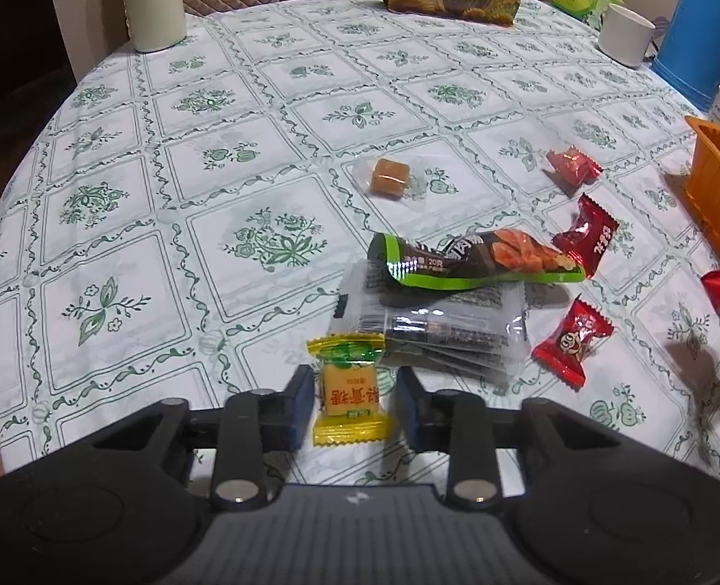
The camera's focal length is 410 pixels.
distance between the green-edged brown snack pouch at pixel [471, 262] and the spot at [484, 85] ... 25.3 centimetres
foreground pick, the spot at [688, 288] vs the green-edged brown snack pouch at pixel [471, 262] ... The green-edged brown snack pouch at pixel [471, 262]
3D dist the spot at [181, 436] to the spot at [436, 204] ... 20.0 centimetres
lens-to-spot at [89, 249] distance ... 20.5 centimetres
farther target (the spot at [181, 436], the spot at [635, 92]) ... The spot at [635, 92]
